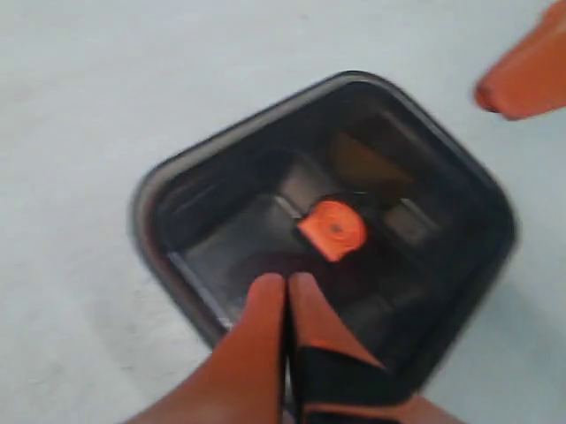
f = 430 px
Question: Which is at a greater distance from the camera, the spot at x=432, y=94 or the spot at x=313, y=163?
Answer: the spot at x=432, y=94

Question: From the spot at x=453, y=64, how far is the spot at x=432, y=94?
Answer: 0.072 metres

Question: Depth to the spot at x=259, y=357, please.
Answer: 0.077 metres

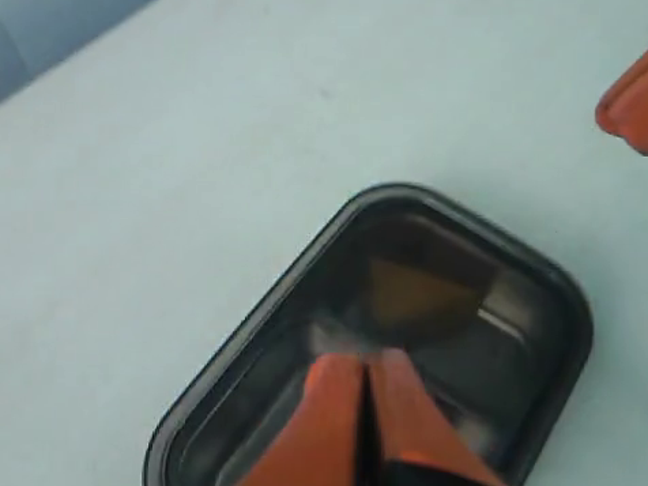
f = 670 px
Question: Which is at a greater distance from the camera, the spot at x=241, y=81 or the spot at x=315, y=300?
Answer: the spot at x=241, y=81

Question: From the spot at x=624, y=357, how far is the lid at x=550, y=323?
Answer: 0.068 metres

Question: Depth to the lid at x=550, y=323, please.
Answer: 0.389 metres

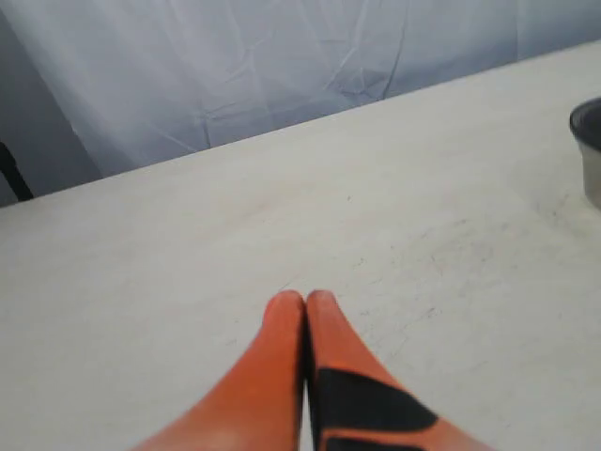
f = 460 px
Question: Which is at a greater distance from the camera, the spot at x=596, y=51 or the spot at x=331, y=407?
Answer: the spot at x=596, y=51

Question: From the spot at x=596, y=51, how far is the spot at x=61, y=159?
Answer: 0.817 metres

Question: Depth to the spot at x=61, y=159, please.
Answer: 0.748 metres

